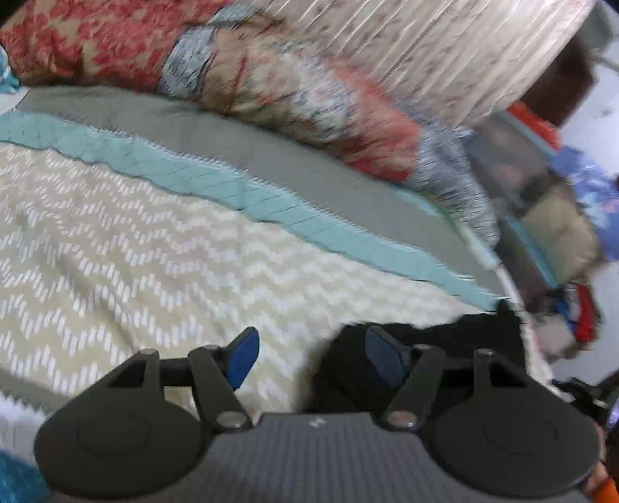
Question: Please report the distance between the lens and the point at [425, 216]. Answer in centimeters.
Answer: About 71.6 cm.

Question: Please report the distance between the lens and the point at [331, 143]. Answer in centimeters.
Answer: About 59.6 cm.

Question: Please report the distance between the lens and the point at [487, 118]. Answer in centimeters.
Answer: About 116.5 cm.

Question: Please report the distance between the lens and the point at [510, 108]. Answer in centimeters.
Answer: About 106.4 cm.

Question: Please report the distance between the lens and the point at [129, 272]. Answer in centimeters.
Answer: About 20.5 cm.

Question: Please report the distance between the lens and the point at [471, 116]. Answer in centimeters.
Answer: About 120.7 cm.

